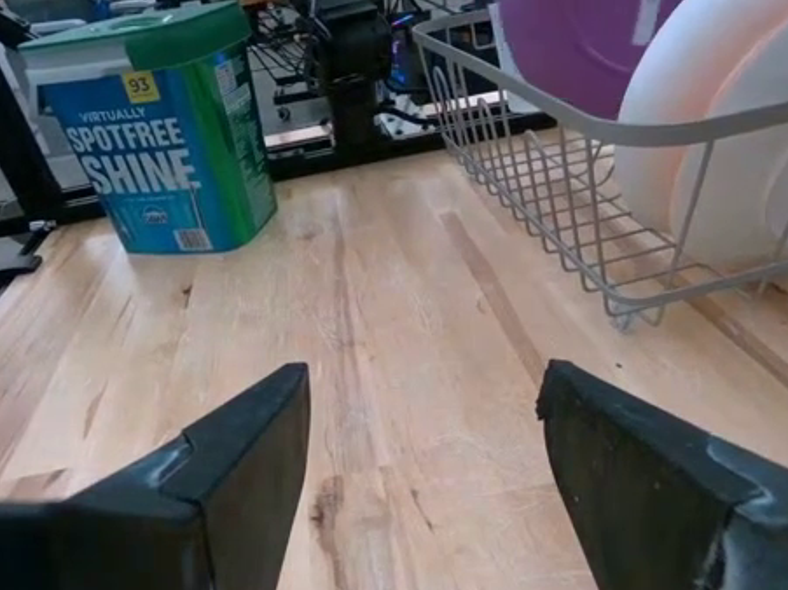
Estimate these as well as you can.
what's the side-to-side gap from the fingers to the rack at pixel (631, 248) Answer: Right by 17.6 cm.
Tell me how far into the scene the rack at pixel (631, 248) sits, measured from the camera. Answer: About 41.5 cm.
